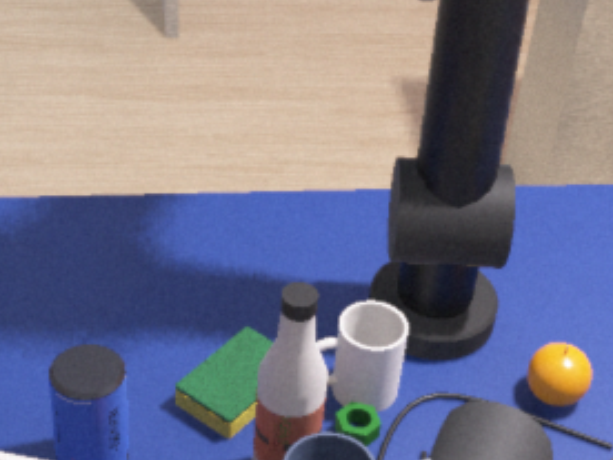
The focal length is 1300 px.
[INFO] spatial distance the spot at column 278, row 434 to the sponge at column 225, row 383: 0.5 ft.
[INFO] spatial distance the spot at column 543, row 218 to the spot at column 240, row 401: 1.6 ft.
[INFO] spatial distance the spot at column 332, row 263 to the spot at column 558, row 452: 1.1 ft.
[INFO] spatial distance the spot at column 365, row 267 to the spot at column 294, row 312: 1.3 ft.
